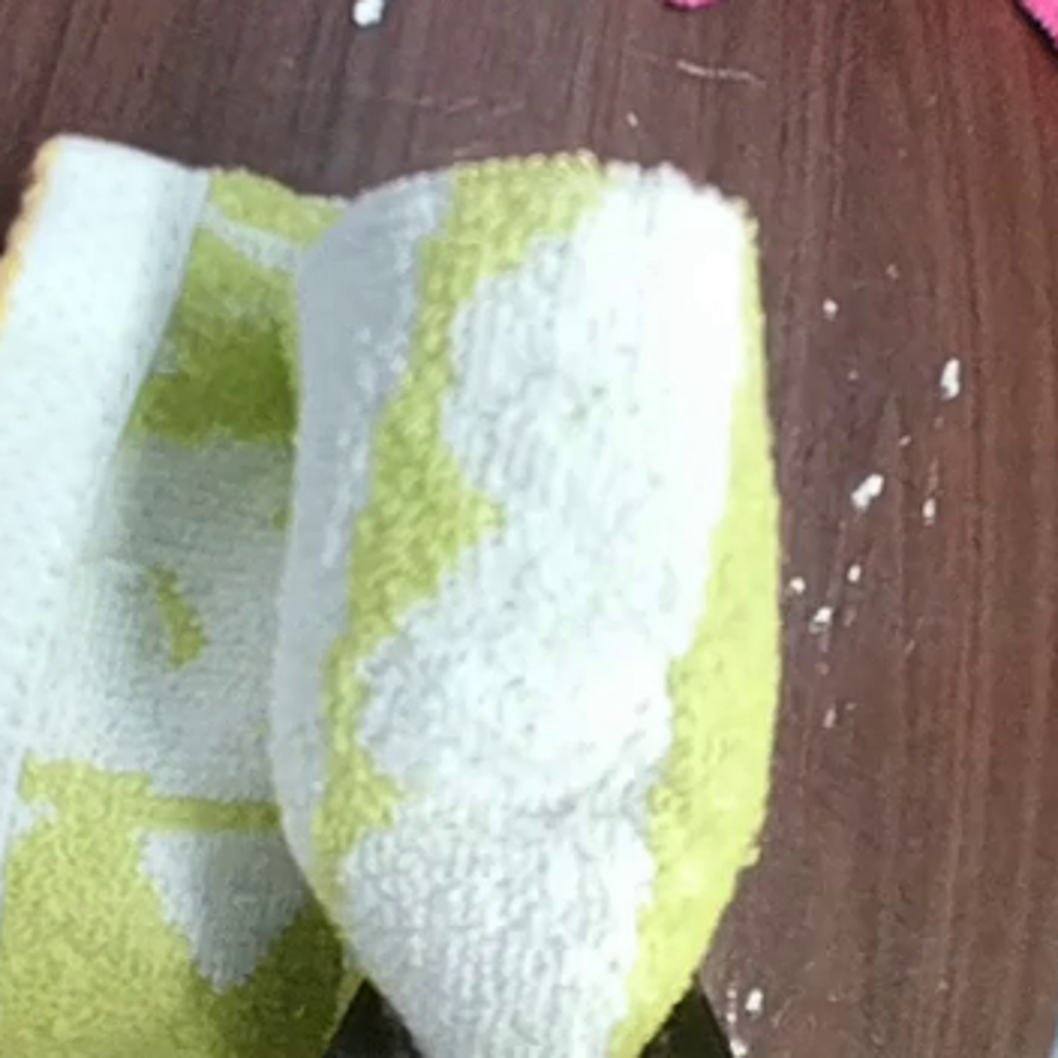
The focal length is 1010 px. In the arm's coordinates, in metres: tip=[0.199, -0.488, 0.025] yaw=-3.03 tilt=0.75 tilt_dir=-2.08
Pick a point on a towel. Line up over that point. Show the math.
Towel: pixel (341, 617)
Spot straight below the gripper: (445, 925)
Offset right in the picture ≈ -0.026 m
Offset up in the picture ≈ 0.037 m
Picture right, in the arm's axes = (cos(yaw), sin(yaw)) = (cos(-3.03), sin(-3.03)) = (-0.994, -0.111)
Picture up, in the arm's axes = (-sin(yaw), cos(yaw)) = (0.111, -0.994)
Move = offset right × picture right + offset up × picture up = -0.026 × (-0.994, -0.111) + 0.037 × (0.111, -0.994) = (0.030, -0.034) m
New position = tip + move = (0.199, -0.488) + (0.030, -0.034) = (0.229, -0.522) m
Distance to move = √(0.030² + (-0.034)²) = 0.045 m
Lined up before the move (within 0.02 m)? 0.045 ≥ 0.02, so no
